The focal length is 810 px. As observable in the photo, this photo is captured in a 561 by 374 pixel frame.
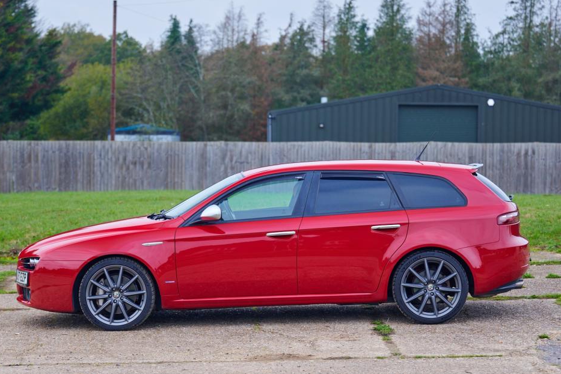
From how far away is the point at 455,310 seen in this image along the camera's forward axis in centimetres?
765

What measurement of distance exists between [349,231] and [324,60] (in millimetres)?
61295

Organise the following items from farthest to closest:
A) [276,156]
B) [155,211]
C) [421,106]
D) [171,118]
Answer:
[171,118], [421,106], [276,156], [155,211]

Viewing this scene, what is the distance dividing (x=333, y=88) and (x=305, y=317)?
55991mm

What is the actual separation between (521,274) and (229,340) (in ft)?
9.59

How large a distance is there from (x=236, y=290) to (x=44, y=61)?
1724 inches

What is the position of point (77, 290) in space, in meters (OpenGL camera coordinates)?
(-1.91, -0.97, -7.58)

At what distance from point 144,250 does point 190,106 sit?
54.4m

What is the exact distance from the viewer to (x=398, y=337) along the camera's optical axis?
23.4ft

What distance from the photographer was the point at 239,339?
7147 millimetres

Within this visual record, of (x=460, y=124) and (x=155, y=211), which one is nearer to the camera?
(x=155, y=211)

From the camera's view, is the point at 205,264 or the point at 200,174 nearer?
the point at 205,264

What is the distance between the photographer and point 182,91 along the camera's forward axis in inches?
2444

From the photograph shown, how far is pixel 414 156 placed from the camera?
27.4m

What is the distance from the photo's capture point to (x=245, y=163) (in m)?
28.7

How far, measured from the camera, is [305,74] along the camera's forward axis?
209 ft

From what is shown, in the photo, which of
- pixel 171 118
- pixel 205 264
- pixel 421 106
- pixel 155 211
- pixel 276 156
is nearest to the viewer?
pixel 205 264

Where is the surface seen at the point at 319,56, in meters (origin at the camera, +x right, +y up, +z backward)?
(3.32, 11.11, -69.38)

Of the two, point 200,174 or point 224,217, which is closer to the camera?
point 224,217

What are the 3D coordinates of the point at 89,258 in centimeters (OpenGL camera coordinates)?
(-177, -66, -749)

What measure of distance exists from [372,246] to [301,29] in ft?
201

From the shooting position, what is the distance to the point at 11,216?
51.4 ft

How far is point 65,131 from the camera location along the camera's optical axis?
204 feet
